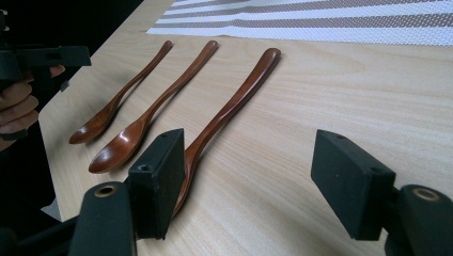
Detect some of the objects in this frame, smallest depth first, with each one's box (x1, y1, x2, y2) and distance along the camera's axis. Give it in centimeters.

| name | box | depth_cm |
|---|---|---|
| striped placemat | [147, 0, 453, 46] | 14.1 |
| brown wooden spoon | [173, 48, 281, 217] | 18.7 |
| brown wooden spoon | [89, 41, 218, 174] | 22.1 |
| brown wooden spoon | [68, 41, 173, 144] | 28.9 |

